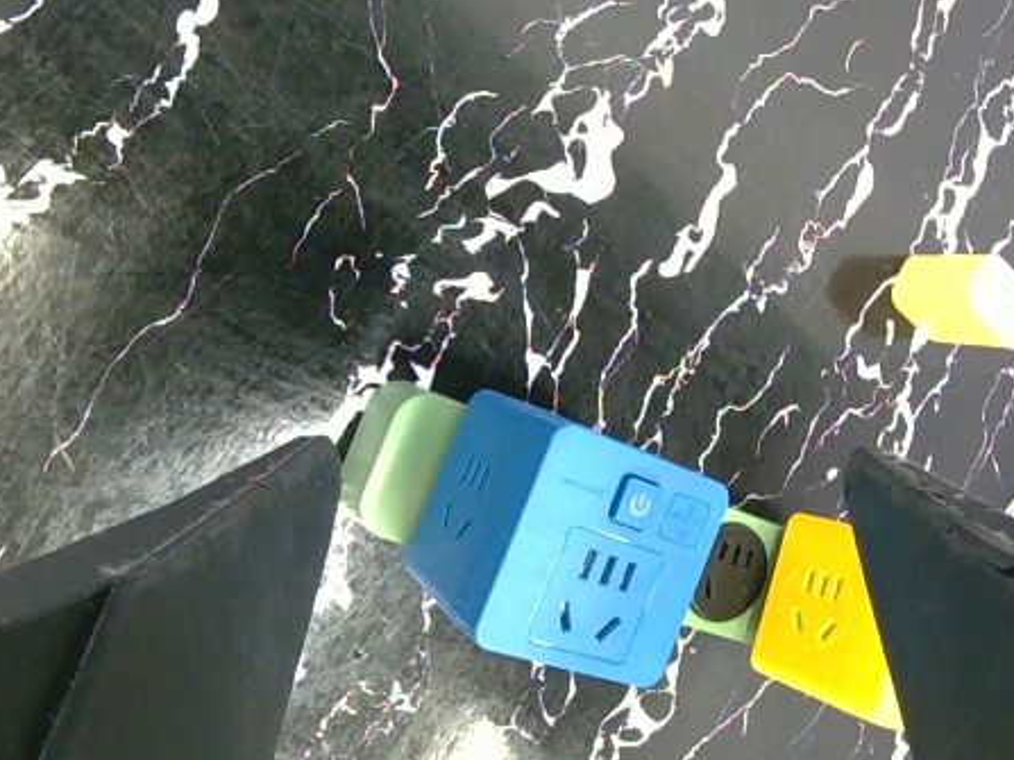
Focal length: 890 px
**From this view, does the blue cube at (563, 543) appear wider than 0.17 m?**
No

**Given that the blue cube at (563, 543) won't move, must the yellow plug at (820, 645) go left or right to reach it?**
left

